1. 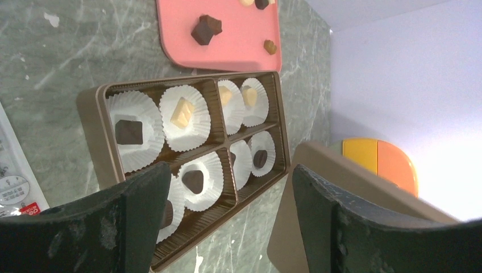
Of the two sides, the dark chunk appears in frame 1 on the left.
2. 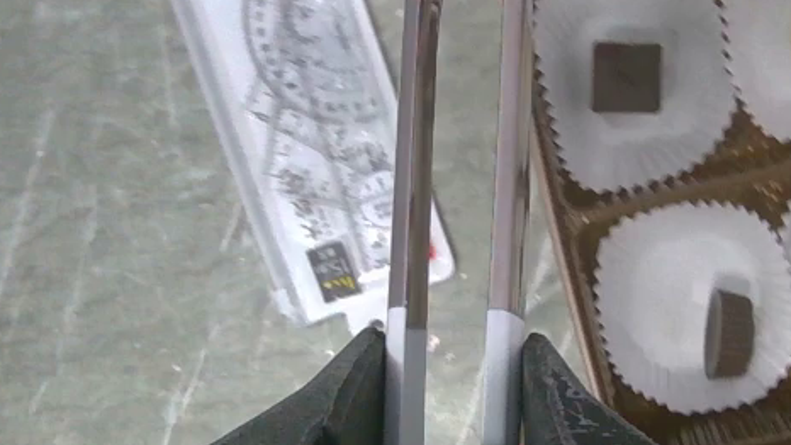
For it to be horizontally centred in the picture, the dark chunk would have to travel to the left.
